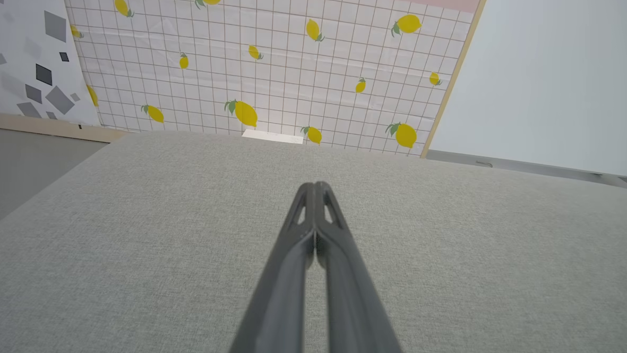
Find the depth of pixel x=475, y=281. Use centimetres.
24.6 centimetres
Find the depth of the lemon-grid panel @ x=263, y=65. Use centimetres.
82.5 centimetres
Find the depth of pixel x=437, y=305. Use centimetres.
22.1 centimetres
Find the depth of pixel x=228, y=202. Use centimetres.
29.4 centimetres
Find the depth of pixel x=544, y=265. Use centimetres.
27.4 centimetres
